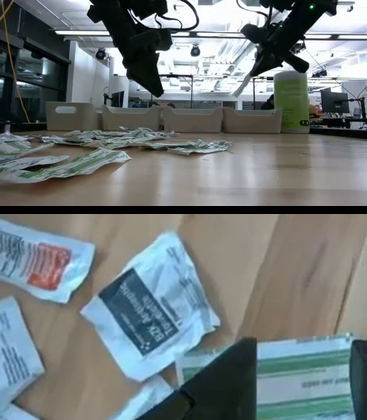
Input: Which object has the greater depth, the spot at pixel (191,413) or the spot at pixel (259,296)?
Output: The spot at pixel (259,296).
Input: Report the depth value at the spot at pixel (363,256). No need to be exact.
Output: Approximately 19 cm.
Input: I'd like the distance from the camera to the green-white strip at (300,381). No need to be exact.
Output: Approximately 19 cm.
